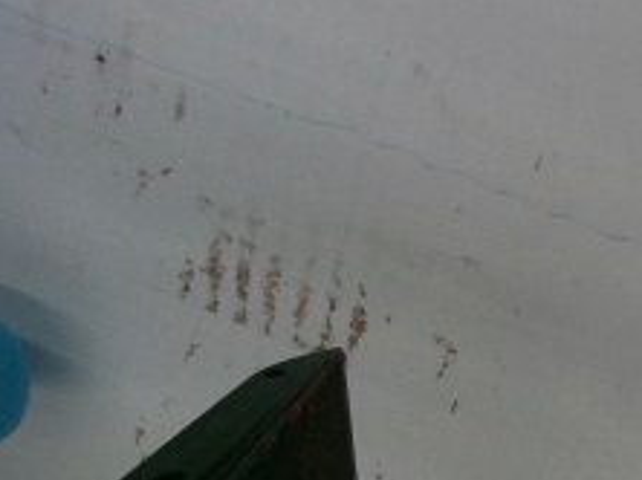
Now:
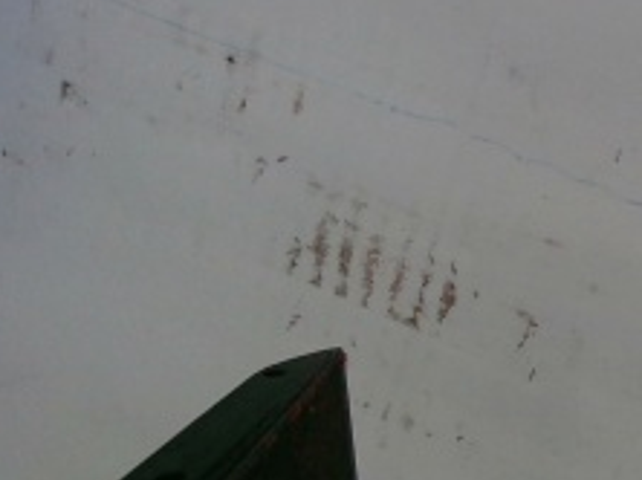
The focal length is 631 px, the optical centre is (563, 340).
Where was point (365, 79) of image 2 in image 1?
[253, 80]
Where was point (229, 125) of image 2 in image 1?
[105, 134]
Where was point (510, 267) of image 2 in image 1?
[424, 289]
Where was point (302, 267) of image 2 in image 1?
[196, 292]
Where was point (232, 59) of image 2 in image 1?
[102, 58]
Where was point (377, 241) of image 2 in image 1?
[276, 262]
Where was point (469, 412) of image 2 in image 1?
[388, 448]
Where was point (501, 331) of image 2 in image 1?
[418, 359]
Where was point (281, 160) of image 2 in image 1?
[166, 172]
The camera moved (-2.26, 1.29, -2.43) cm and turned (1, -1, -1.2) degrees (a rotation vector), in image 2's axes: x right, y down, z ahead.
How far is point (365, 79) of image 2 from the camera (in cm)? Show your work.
Match in image 1: (253, 80)
Lens distortion: small
Without the rotation = (253, 80) rotated by (-1, 1, 1.2) degrees = (274, 89)
Parallax in x = 274 - 365 = -91 px
Pixels from centre = 274 - 563 = -289 px
Depth = (focal length * move right - pixels from centre * move ahead) / parallax = (631 * (-2.26) - (-289) * (-2.43)) / (-91) = (-1426.06 - 702.27) / (-91) = -2128.33 / (-91) = 23.4 cm
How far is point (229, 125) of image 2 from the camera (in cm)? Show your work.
Match in image 1: (105, 134)
Lens distortion: small
Without the rotation = (105, 134) rotated by (-1, 1, 1.2) degrees = (128, 139)
Parallax in x = 128 - 229 = -101 px
Pixels from centre = 128 - 563 = -435 px
Depth = (focal length * move right - pixels from centre * move ahead) / parallax = (631 * (-2.26) - (-435) * (-2.43)) / (-101) = (-1426.06 - 1057.05) / (-101) = -2483.11 / (-101) = 24.6 cm
